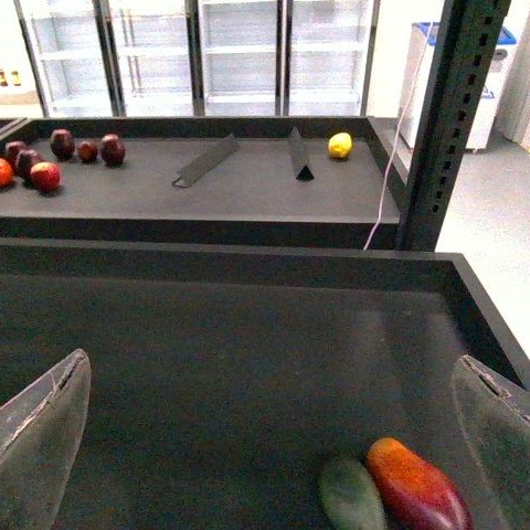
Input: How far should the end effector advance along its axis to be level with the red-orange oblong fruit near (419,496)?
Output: 19.2 cm
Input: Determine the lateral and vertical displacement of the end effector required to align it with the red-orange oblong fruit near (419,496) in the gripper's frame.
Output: right 17.8 cm, down 34.9 cm
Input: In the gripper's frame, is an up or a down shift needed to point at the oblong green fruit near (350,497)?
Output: down
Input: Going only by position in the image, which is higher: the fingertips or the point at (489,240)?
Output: the point at (489,240)
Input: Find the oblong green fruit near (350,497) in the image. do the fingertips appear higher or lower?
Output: higher
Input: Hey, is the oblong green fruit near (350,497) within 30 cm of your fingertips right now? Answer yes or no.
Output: no
